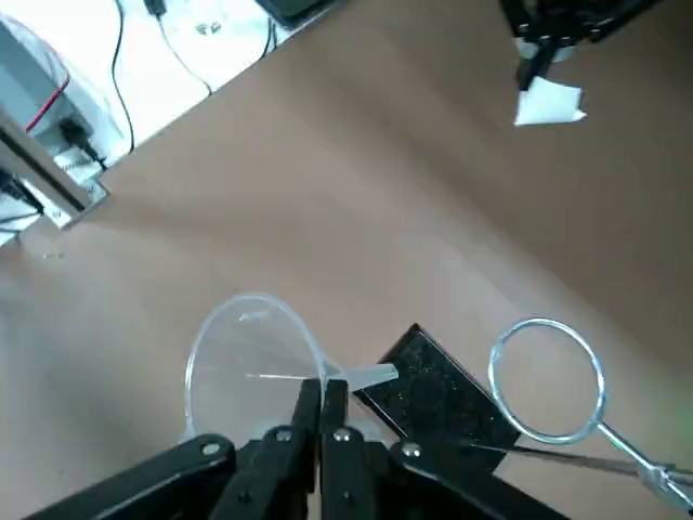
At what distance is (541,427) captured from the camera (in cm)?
58.5

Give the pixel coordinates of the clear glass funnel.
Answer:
(248, 362)

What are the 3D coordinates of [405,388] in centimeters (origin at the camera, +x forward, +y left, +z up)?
(57.6, -7.8, -16.8)

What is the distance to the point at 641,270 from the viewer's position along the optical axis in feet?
2.246

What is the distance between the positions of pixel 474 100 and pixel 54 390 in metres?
0.796

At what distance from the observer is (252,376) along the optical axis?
0.229 meters

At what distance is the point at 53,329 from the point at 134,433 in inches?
7.10

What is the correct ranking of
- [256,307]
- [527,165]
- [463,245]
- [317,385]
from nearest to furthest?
[317,385]
[256,307]
[463,245]
[527,165]

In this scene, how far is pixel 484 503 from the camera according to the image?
83mm

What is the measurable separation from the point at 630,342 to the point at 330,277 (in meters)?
0.472

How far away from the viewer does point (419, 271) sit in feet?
2.101

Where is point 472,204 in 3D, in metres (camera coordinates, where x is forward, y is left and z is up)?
(0.690, -0.204, 0.102)

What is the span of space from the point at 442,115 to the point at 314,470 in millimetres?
723

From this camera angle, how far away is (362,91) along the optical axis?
2.431ft

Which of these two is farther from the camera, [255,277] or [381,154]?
[381,154]

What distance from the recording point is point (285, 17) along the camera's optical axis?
754mm

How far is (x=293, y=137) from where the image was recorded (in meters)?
0.696

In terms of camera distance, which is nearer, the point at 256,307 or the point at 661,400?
the point at 256,307
